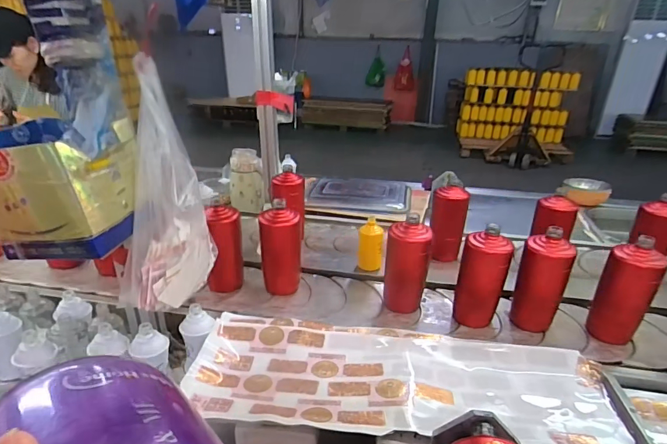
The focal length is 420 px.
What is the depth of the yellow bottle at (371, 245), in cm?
95.1
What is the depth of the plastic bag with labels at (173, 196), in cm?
58.9
